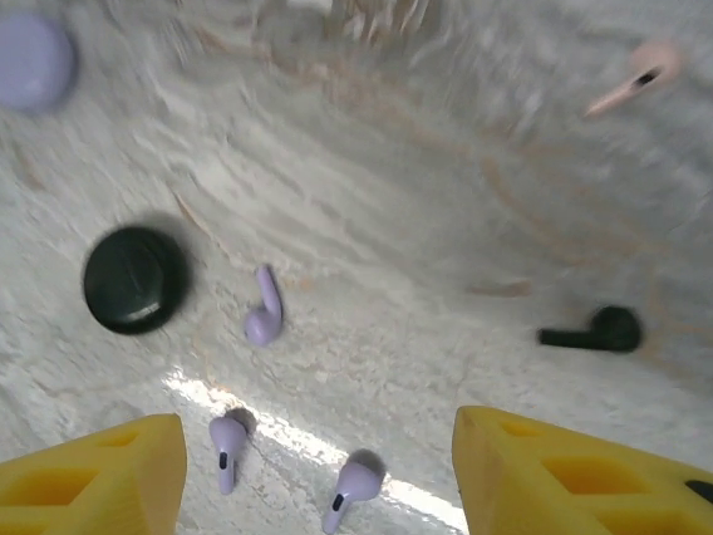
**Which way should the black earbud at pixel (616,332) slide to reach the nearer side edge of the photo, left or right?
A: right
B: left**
A

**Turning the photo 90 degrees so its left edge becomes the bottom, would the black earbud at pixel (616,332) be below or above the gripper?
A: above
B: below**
A

